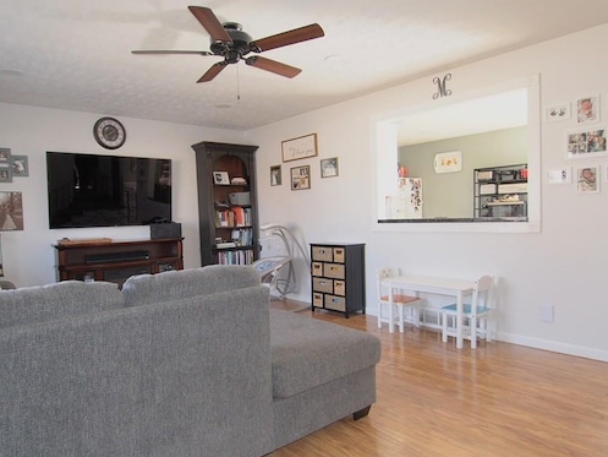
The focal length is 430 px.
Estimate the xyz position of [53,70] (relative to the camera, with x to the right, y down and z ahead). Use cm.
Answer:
(-213, -134, 355)

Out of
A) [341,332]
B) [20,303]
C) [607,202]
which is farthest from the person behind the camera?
[607,202]

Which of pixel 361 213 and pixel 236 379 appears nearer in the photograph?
pixel 236 379

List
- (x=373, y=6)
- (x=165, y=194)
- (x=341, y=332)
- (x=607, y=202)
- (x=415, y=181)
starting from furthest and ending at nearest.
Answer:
(x=415, y=181)
(x=165, y=194)
(x=607, y=202)
(x=373, y=6)
(x=341, y=332)

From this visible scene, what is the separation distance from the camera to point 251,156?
622 centimetres

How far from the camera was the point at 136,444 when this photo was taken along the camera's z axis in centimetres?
148

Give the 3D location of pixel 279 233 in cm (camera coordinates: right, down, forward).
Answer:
(-35, 7, 593)

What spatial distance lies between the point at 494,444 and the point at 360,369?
70 centimetres

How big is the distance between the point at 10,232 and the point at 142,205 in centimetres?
150

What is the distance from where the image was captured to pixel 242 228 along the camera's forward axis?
6109mm

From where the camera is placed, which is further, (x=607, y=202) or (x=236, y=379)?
(x=607, y=202)

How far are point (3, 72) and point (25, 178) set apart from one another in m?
1.38

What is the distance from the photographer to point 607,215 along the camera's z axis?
3.31 metres

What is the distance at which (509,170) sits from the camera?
7779 millimetres

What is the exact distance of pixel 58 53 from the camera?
3207 mm

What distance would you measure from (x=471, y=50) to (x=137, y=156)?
394 centimetres

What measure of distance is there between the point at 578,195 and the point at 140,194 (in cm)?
460

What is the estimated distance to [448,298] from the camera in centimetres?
420

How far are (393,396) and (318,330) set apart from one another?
0.71 meters

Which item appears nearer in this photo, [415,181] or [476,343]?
[476,343]

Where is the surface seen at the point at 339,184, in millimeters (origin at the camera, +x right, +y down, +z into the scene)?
(412, -521, 5199)

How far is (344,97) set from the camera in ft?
16.1

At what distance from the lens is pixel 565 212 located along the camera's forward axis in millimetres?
3503
